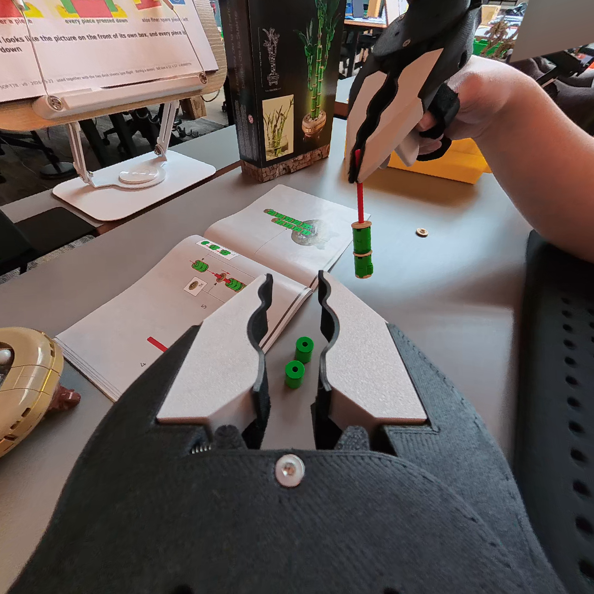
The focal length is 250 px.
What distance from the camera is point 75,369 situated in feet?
0.720

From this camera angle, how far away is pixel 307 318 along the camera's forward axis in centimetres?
26.7

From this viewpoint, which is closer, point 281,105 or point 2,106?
point 2,106

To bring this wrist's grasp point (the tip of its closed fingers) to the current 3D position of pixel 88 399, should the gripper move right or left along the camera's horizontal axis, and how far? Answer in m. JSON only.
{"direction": "left", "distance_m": 0.170}

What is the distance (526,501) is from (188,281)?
33.5 centimetres

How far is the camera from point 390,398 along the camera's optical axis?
6.8cm

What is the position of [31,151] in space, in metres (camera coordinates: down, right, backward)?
(-1.193, -2.174, -2.042)

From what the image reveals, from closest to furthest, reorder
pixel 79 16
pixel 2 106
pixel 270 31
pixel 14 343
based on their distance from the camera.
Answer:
pixel 14 343
pixel 2 106
pixel 79 16
pixel 270 31

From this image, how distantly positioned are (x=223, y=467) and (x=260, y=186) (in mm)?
461

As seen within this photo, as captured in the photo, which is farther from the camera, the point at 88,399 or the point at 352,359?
the point at 88,399

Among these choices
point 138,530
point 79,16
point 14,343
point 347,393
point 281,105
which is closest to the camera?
point 138,530

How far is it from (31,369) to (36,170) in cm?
266.2

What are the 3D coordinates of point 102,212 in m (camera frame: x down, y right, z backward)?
(-0.124, -0.285, -0.366)

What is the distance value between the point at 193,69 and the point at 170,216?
0.673ft

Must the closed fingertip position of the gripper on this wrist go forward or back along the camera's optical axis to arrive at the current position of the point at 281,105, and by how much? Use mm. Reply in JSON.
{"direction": "forward", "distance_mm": 240}

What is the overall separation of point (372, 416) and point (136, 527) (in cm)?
5.2

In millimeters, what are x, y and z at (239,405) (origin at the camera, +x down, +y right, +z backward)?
(30, -16, -68)

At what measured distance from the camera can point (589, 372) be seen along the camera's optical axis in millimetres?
215

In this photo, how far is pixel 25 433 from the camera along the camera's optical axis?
0.159 meters

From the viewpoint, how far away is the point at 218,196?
0.416 m

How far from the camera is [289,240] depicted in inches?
13.68

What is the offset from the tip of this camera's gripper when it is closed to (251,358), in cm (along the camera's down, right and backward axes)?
(3.4, -1.4, 7.2)

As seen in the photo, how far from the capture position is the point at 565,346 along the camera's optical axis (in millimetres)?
232

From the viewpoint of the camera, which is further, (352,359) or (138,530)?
(352,359)

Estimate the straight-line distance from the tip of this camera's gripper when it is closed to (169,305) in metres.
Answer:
0.179

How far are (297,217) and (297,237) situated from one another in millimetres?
52

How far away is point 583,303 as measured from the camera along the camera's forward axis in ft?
0.880
